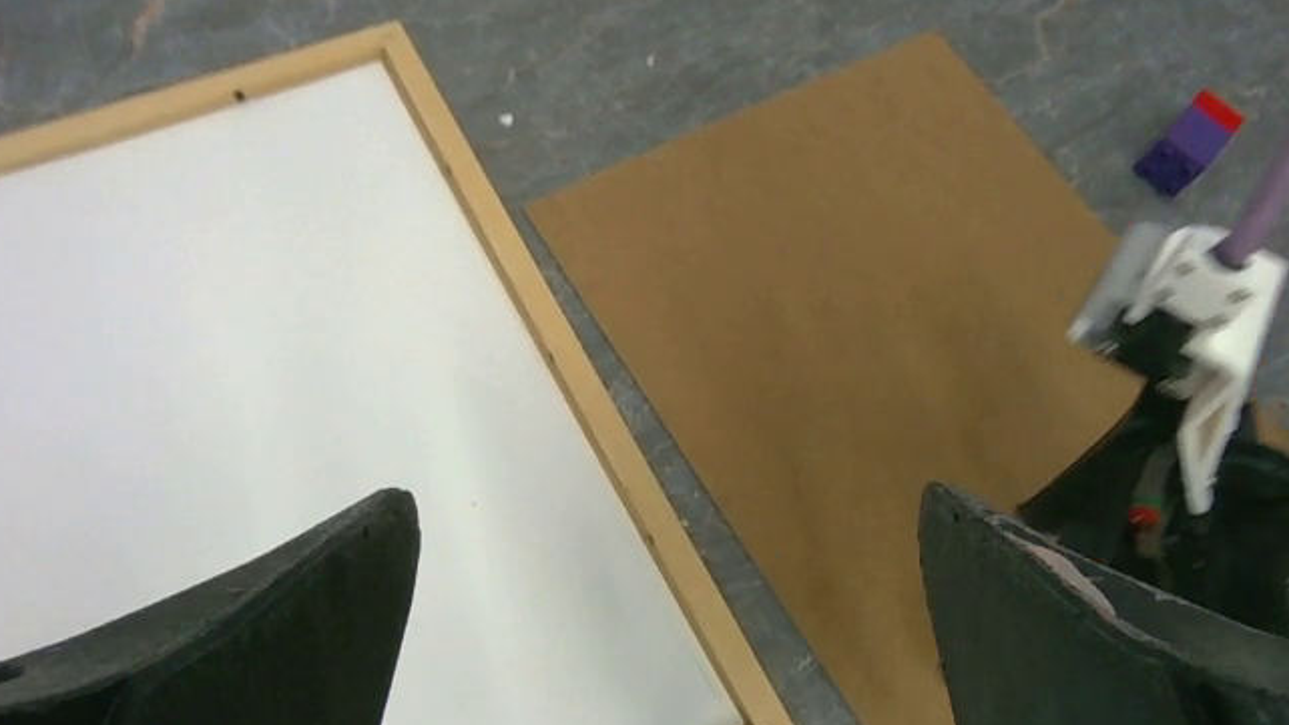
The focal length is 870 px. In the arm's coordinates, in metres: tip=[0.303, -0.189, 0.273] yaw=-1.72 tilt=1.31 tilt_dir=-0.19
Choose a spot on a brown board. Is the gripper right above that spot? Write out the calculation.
Brown board: pixel (836, 258)
Going straight down, the gripper lands at: (583, 683)
Error right in the image ~ 0.132 m
Error up in the image ~ 0.229 m
Image right, in the arm's axes = (cos(yaw), sin(yaw)) = (cos(-1.72), sin(-1.72)) = (-0.149, -0.989)
Image up, in the arm's axes = (-sin(yaw), cos(yaw)) = (0.989, -0.149)
Move = error right * image right + error up * image up = 0.132 * (-0.149, -0.989) + 0.229 * (0.989, -0.149) = (0.207, -0.165) m
Target = tip + move = (0.303, -0.189) + (0.207, -0.165) = (0.510, -0.354) m
Length of the move = sqrt(0.207**2 + (-0.165)**2) = 0.265 m
Lined up (within 0.02 m)? 0.265 >= 0.02, so no
